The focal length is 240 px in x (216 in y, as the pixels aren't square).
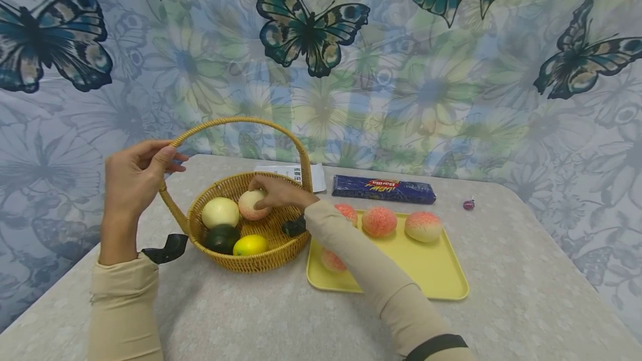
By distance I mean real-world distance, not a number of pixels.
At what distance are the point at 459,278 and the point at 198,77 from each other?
0.763 metres

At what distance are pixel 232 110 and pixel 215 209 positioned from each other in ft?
1.029

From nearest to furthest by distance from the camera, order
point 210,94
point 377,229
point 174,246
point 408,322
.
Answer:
point 408,322 → point 174,246 → point 377,229 → point 210,94

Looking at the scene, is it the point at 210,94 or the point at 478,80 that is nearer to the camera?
the point at 478,80

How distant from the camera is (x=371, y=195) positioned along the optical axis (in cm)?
63.9

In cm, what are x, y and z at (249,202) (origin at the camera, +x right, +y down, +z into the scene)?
(-16.5, 5.4, 50.3)

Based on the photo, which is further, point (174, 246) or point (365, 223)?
point (365, 223)

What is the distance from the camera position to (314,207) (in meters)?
0.379

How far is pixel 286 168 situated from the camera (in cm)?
70.2

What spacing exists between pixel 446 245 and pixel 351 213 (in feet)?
0.732

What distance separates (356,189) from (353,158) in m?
0.141

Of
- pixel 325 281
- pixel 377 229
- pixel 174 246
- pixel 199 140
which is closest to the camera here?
pixel 174 246

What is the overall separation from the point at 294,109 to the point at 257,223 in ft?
1.125

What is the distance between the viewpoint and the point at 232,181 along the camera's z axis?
1.837ft

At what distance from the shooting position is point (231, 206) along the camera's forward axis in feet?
1.631

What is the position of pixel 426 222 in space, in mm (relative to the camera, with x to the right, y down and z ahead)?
(205, 101, 505)

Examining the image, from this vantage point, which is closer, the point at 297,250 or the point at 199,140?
the point at 297,250

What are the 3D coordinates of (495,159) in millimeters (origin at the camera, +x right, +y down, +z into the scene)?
(474, -62, 683)

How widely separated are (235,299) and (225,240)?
11.4cm

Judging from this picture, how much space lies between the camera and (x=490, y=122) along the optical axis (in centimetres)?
61.0

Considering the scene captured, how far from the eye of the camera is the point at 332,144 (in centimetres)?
71.9

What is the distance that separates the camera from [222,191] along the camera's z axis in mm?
552

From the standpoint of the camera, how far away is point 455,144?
0.678 meters
